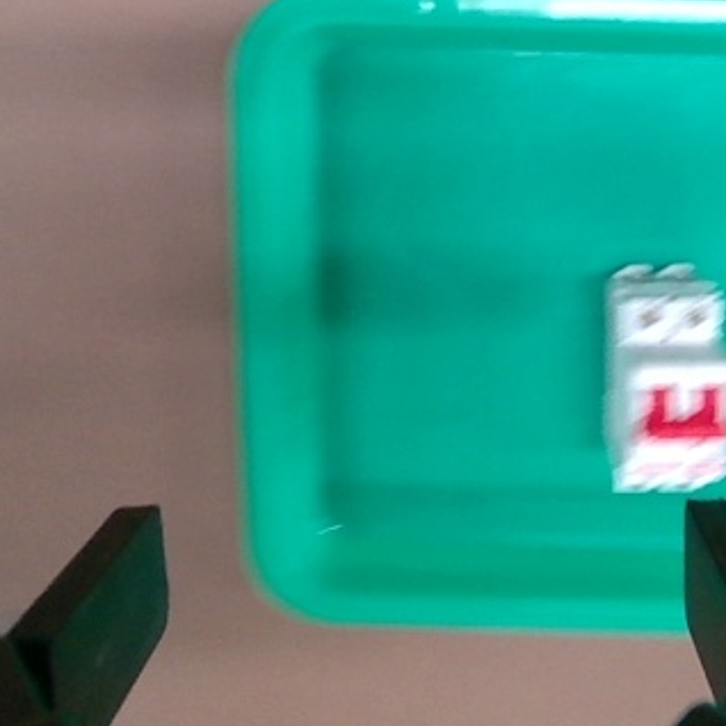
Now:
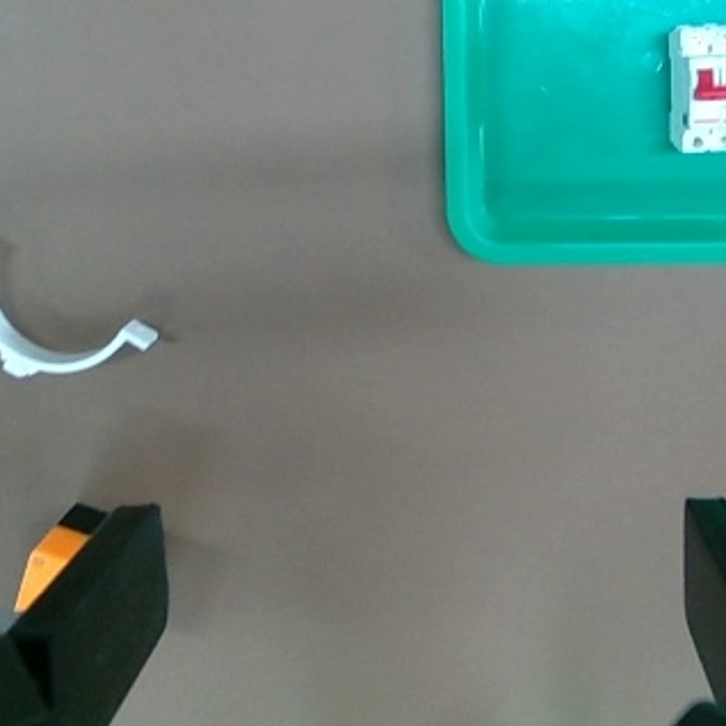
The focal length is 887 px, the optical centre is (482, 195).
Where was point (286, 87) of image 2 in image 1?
[5, 330]
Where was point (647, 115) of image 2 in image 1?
[569, 393]
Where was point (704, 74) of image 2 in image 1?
[661, 392]
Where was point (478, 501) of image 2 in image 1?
out of view
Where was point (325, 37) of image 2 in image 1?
[63, 258]
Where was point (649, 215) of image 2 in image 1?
[570, 537]
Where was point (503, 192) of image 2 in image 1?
[345, 496]
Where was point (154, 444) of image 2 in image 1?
out of view
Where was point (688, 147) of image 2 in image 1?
[627, 480]
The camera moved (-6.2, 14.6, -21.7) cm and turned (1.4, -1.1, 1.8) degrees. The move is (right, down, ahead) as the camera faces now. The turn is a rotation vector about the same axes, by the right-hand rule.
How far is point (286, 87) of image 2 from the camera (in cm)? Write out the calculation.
Match in image 1: (5, 330)
Lens distortion: small
With the camera's turn undone = (5, 330) rotated by (-1.4, 1.1, -1.8) degrees = (30, 365)
Disparity in y = 365 − 87 = 278 px
Pixels from centre = 365 − 195 = 170 px
Depth = (focal length × move down − pixels from centre × move ahead) ÷ disparity = (887 × 14.6 − 170 × (-21.7)) ÷ 278 = (12950.2 − (-3689)) ÷ 278 = 16639.2 ÷ 278 = 59.9 cm
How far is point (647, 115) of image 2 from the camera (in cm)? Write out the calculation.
Match in image 1: (569, 393)
Lens distortion: small
With the camera's turn undone = (569, 393) rotated by (-1.4, 1.1, -1.8) degrees = (593, 413)
Disparity in y = 413 − 115 = 298 px
Pixels from centre = 413 − 195 = 218 px
Depth = (focal length × move down − pixels from centre × move ahead) ÷ disparity = (887 × 14.6 − 218 × (-21.7)) ÷ 298 = (12950.2 − (-4730.6)) ÷ 298 = 17680.8 ÷ 298 = 59.3 cm
